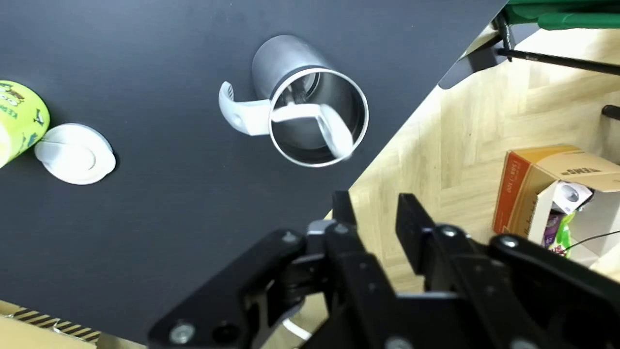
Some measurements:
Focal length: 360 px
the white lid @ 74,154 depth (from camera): 48 centimeters
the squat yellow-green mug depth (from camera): 42 centimeters
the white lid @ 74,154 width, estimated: 9 centimeters
